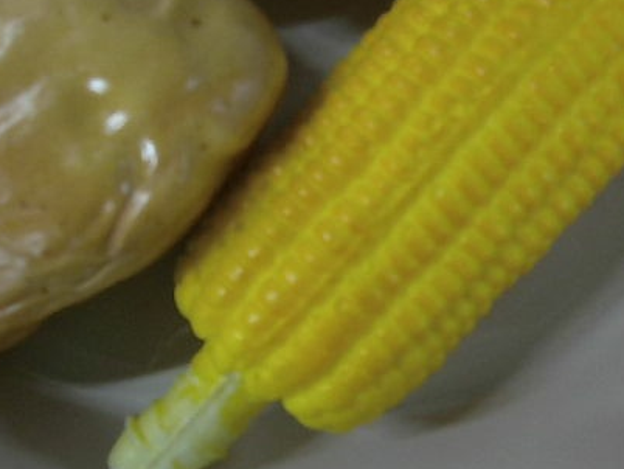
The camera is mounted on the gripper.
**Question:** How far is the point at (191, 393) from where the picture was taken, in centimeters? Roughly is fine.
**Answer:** 14 cm

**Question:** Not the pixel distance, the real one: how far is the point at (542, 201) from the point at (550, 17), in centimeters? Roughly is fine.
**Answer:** 3 cm

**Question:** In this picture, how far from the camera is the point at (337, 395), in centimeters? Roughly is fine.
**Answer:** 13 cm

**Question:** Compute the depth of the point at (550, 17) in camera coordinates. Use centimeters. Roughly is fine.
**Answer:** 13 cm

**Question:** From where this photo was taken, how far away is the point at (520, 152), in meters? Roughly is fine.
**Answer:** 0.13 m

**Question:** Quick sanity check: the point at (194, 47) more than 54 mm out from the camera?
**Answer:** yes

